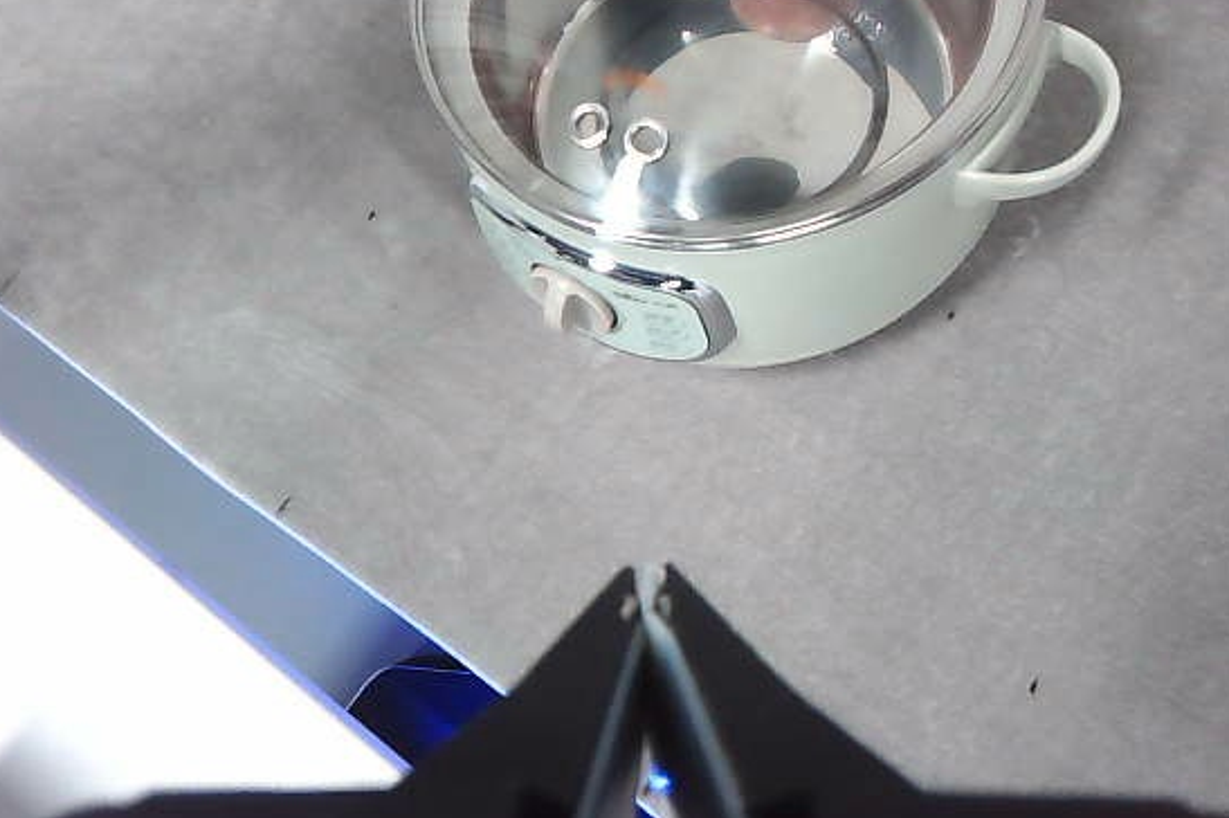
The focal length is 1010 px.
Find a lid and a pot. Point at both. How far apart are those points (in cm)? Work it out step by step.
Lid: at (672, 64), depth ≈ 50.5 cm
Pot: at (729, 174), depth ≈ 47.1 cm
Gap in the image plane ≈ 6.7 cm
Depth gap = 50.5 − 47.1 = 3.4 cm
Straight-line distance = √(gap in the image plane² + depth gap²) = √(6.7² + 3.4²) = 7.5 cm
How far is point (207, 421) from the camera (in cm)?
51.1
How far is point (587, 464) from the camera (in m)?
0.474
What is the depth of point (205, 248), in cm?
54.7
